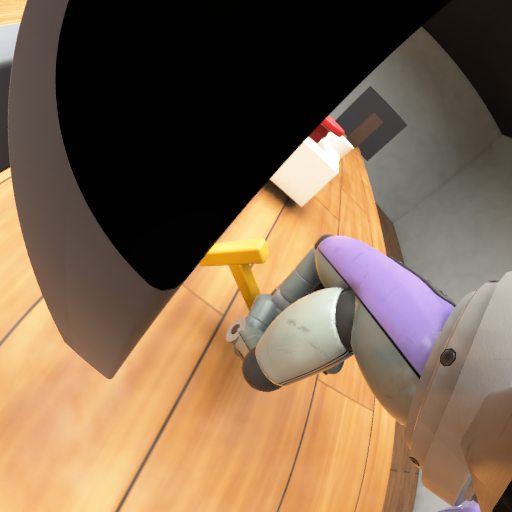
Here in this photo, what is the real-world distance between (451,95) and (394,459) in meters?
5.362

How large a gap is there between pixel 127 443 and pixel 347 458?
0.726 ft

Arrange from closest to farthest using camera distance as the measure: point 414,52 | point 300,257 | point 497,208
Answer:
point 300,257
point 497,208
point 414,52

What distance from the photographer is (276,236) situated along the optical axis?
317 millimetres

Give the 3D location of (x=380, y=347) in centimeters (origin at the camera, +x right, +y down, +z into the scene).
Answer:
(3.4, 2.5, 5.7)

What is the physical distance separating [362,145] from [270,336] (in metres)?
2.329

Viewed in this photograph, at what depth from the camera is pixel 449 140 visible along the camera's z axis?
3.213 m

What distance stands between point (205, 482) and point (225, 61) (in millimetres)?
210

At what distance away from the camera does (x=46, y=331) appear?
11.2cm

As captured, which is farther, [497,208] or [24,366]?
[497,208]

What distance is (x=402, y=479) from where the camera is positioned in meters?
1.094

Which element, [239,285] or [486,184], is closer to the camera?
[239,285]

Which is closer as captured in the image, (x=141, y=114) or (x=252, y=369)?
(x=141, y=114)

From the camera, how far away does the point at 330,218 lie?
1.513 ft

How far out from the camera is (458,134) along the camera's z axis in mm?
3058

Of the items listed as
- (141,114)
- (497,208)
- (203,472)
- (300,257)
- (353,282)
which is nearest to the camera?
(141,114)

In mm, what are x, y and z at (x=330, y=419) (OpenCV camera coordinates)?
(78, 170, 205)

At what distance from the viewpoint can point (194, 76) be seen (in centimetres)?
3.1

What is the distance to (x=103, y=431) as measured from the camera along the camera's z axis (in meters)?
0.102

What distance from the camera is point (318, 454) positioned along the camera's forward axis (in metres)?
0.173

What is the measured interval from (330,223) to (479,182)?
458.1 cm

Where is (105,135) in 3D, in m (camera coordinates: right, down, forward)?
(-0.027, -0.021, 0.033)

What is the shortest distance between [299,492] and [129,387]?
0.173m
